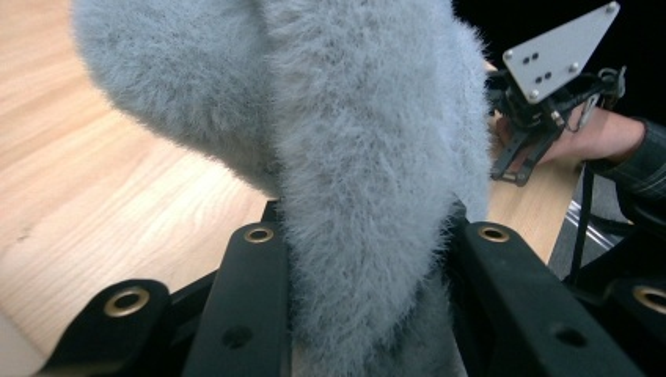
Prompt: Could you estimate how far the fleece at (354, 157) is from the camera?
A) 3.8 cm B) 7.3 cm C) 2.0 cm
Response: B) 7.3 cm

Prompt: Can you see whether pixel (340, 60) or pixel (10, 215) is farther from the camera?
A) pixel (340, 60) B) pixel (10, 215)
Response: B) pixel (10, 215)

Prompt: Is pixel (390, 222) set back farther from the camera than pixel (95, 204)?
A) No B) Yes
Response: A) No

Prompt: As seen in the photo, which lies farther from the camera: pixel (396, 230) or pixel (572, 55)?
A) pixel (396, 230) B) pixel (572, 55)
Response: B) pixel (572, 55)

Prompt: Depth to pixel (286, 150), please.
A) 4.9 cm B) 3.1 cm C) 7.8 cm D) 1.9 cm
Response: C) 7.8 cm

